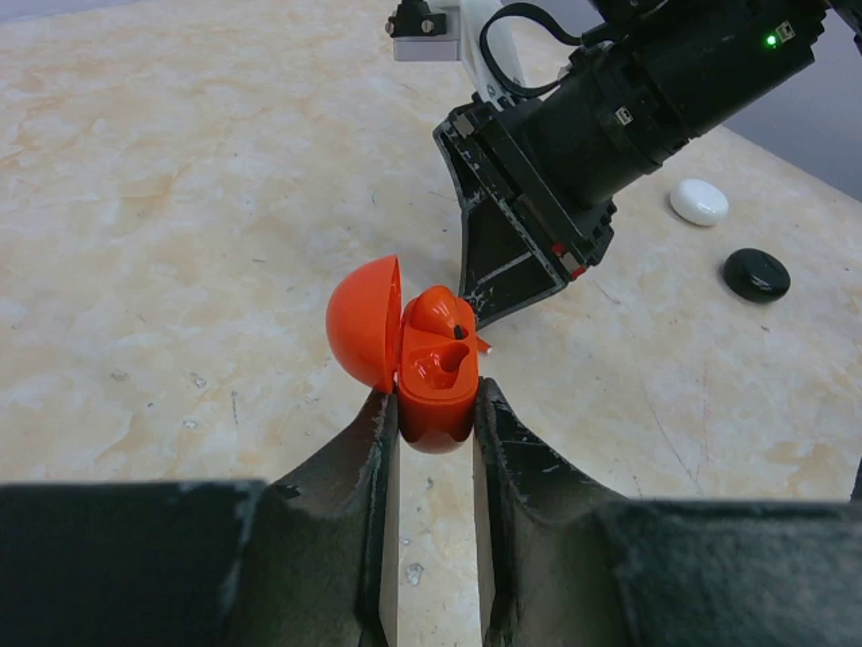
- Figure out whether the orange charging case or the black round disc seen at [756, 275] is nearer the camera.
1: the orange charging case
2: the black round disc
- 1
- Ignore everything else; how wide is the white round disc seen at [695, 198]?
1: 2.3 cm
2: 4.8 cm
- 2
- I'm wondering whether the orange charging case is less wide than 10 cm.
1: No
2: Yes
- 2
